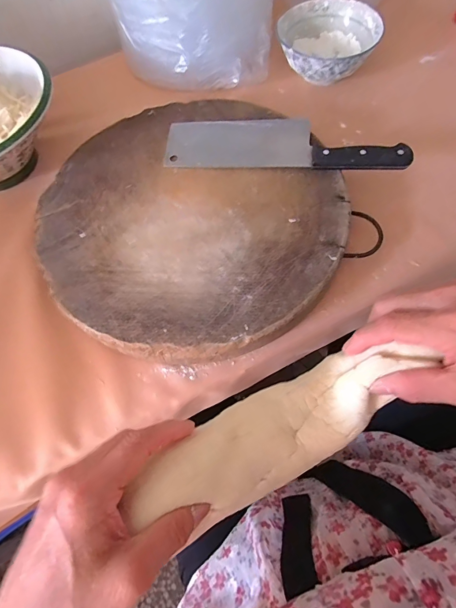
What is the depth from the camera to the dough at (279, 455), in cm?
23.4
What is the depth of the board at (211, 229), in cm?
41.9
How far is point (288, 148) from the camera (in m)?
0.418
